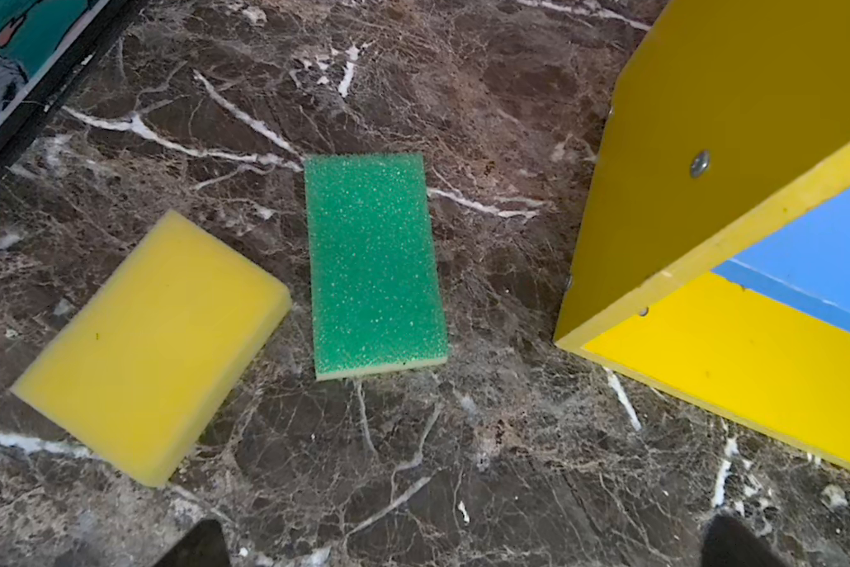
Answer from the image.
To push the yellow sponge at <132, 379> out of the shot without it ever being centred, should the camera turn left or right?

Right.

Viewing the camera frame through a mirror by mistake, on which side of the gripper would the yellow sponge at <132, 379> seem to be, left or right?

Right.

